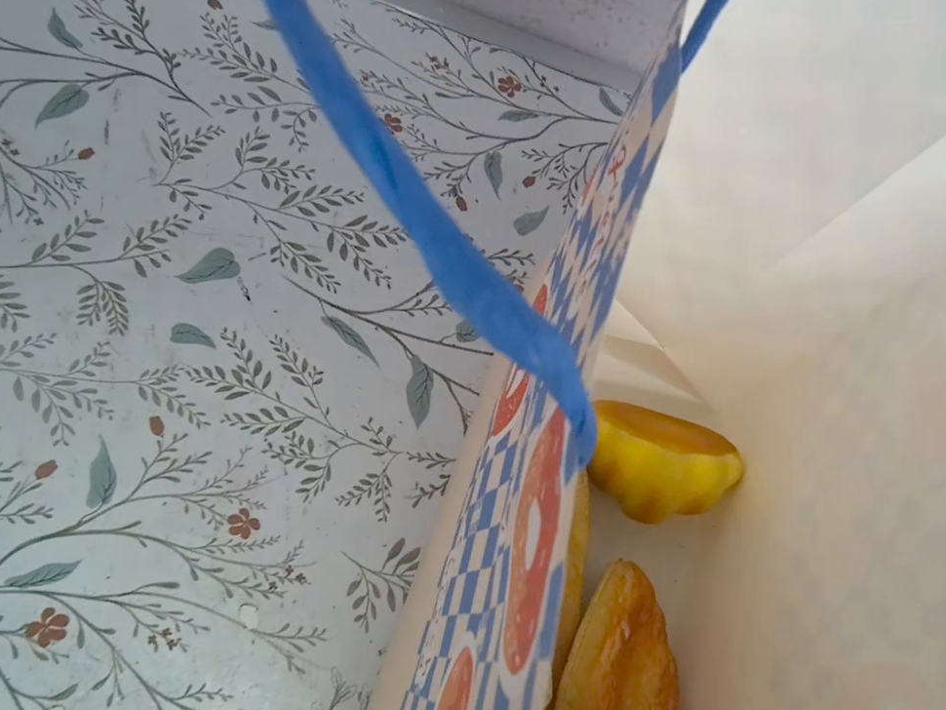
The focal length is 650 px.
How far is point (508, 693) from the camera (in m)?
0.092
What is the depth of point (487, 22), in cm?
46.4
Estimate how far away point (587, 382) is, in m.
0.104
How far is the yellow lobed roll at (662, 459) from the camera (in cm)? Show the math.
Actual size ≈ 5.5 cm
Edges: (644, 522), (676, 417)
Apparent size = sqrt((676 - 644)^2 + (522 - 417)^2) = 110 px
Depth = focal length * actual size / apparent size = 650 * 5.5 / 110 = 32.5 cm
